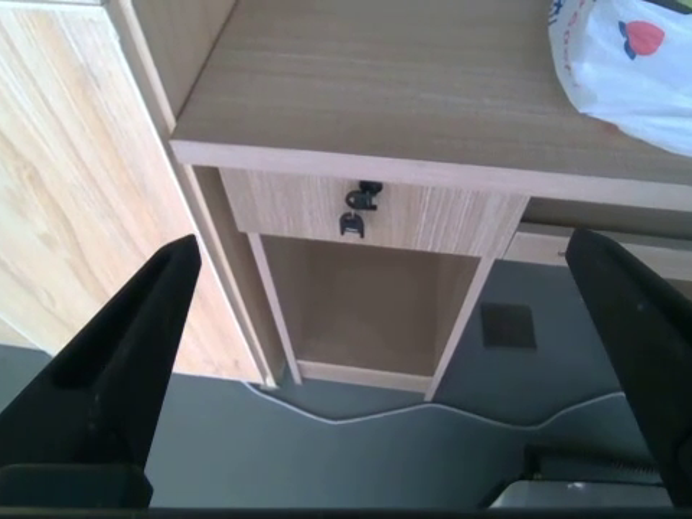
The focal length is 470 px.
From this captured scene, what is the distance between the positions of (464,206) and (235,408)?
2.372ft

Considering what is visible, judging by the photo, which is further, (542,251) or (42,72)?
(542,251)

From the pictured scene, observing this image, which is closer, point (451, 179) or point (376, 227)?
point (451, 179)

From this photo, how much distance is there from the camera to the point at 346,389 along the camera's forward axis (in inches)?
39.43

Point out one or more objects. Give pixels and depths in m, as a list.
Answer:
- bag (676, 72): 0.333 m

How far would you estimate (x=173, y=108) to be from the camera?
0.42m

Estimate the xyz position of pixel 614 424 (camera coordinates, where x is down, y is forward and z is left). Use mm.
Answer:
(335, 961, -543)

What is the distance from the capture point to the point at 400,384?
0.95 metres

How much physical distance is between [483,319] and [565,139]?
2.429 ft

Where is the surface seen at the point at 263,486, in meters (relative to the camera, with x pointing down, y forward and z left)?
(0.436, 0.896, 0.160)

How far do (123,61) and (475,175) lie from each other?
0.959 ft

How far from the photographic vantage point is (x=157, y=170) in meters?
0.46

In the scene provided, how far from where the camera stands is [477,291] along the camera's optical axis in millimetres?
619

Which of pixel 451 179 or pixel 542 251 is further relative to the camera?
pixel 542 251

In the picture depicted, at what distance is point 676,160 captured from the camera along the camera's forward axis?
1.309ft

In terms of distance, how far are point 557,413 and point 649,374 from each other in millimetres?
996

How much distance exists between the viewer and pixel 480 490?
0.91 metres

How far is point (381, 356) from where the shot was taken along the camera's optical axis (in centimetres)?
91.7
